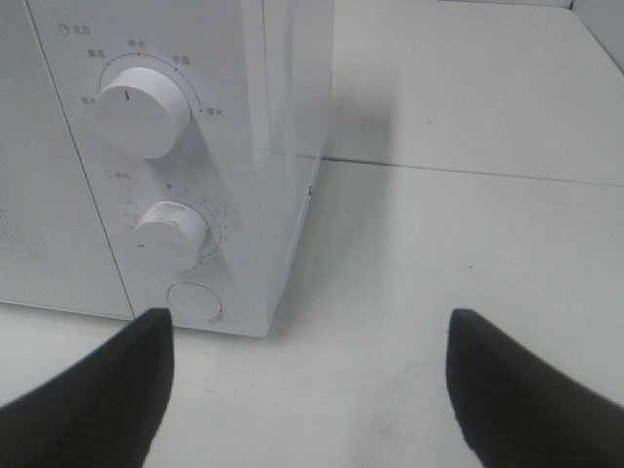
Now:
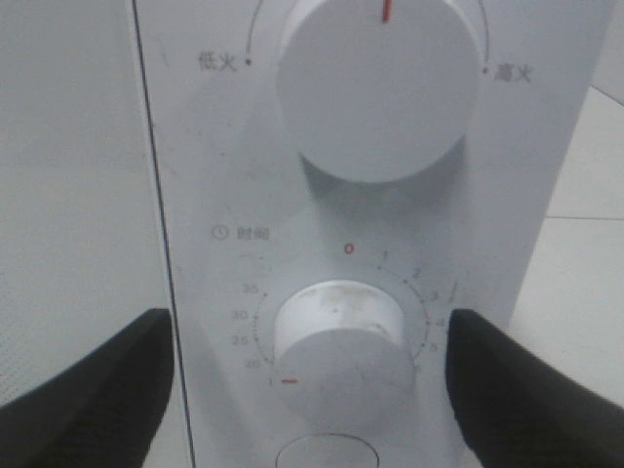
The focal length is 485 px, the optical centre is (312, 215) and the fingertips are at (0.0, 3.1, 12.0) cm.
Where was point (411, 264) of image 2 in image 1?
[201, 195]
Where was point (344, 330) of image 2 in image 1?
[156, 223]
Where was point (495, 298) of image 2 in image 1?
[247, 215]
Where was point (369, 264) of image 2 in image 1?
[180, 194]
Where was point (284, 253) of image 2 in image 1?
[139, 185]
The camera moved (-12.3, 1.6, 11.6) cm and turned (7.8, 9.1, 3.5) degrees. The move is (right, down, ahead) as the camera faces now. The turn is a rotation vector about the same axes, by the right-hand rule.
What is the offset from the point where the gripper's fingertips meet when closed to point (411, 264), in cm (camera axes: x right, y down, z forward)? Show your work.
Same point in image 1: (201, 195)
Lens distortion: small
Corrected for the turn = (201, 195) rotated by (-7.8, -9.1, -3.5) degrees = (116, 272)
Shift in x = 116 - 411 = -295 px
Pixels from centre = 116 - 312 = -196 px
Depth = (focal length * move right - pixels from centre * move ahead) / shift = (485 * (-12.3) - (-196) * 11.6) / (-295) = (-5965.5 - (-2273.6)) / (-295) = -3691.9 / (-295) = 12.5 cm
Right of the camera = (x - centre x) * depth / focal length = (411 - 312) * 12.5 / 485 = 2.6 cm
Down from the camera = (y - centre y) * depth / focal length = (264 - 215) * 12.5 / 485 = 1.3 cm
From the fingertips = (right, down, depth) - fingertips = (2.6, 1.3, 12.5) - (0.0, 3.1, 12.0) = (2.6, -1.8, 0.5) cm
Would the fingertips close on that exact spot? maybe
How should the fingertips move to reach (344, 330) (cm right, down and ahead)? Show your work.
Same point in image 1: (156, 223)
Lens distortion: small
Corrected for the turn = (156, 223) rotated by (-7.8, -9.1, -3.5) degrees = (66, 305)
Shift in x = 66 - 344 = -278 px
Pixels from centre = 66 - 312 = -246 px
Depth = (focal length * move right - pixels from centre * move ahead) / shift = (485 * (-12.3) - (-246) * 11.6) / (-278) = (-5965.5 - (-2853.6)) / (-278) = -3111.9 / (-278) = 11.2 cm
Right of the camera = (x - centre x) * depth / focal length = (344 - 312) * 11.2 / 485 = 0.7 cm
Down from the camera = (y - centre y) * depth / focal length = (330 - 215) * 11.2 / 485 = 2.7 cm
From the fingertips = (right, down, depth) - fingertips = (0.7, 2.7, 11.2) - (0.0, 3.1, 12.0) = (0.7, -0.4, -0.8) cm
Would the fingertips close on that exact spot? yes
